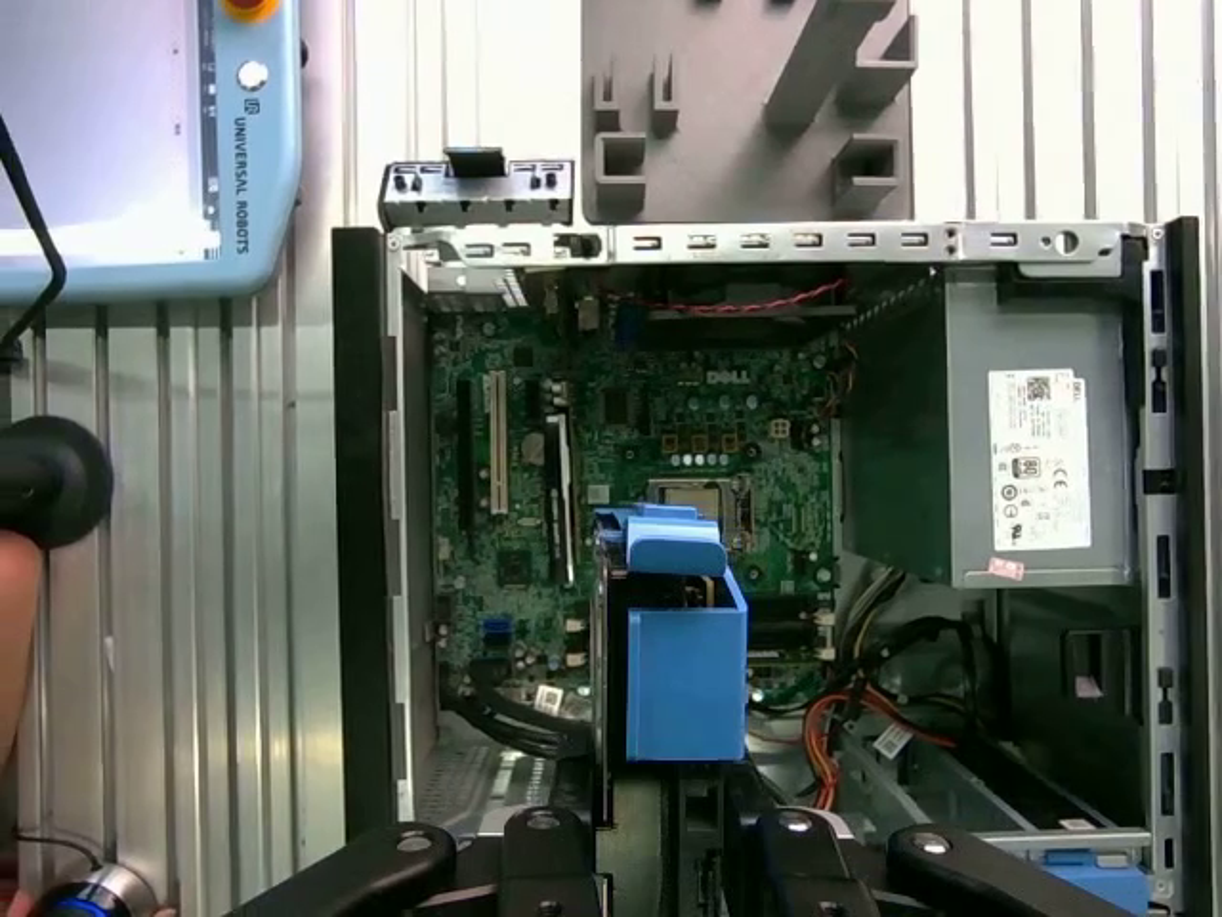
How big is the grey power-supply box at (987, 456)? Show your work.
Real span ≈ 13.7 cm
Endpoints: (984, 267), (990, 586)
Span in the image = √((990 - 984)² + (586 - 267)²) = 319 px
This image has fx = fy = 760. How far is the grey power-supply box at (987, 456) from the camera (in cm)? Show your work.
Distance from the camera = focal length × real span / span in the image = 760 × 13.7 / 319 = 32.6 cm
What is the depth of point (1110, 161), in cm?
48.5
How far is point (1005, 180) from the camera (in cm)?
48.4
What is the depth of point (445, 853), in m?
0.102
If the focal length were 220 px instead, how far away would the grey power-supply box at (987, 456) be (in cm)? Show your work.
Distance from the camera = focal length × real span / span in the image = 220 × 13.7 / 319 = 9.4 cm
